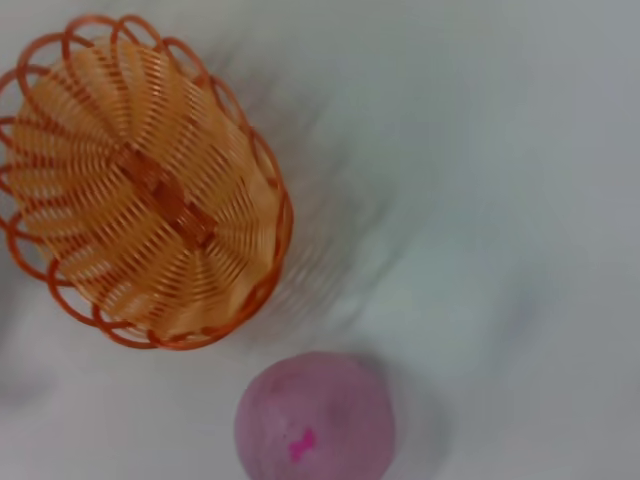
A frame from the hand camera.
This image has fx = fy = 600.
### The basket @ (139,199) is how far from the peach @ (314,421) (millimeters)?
About 143 mm

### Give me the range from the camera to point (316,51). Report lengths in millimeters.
About 301 mm

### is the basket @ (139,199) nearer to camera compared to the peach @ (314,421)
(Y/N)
N

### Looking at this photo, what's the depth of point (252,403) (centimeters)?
About 24.9 cm

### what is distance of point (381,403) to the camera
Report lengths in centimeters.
About 24.8 cm

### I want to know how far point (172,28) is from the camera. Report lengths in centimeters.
About 32.6 cm

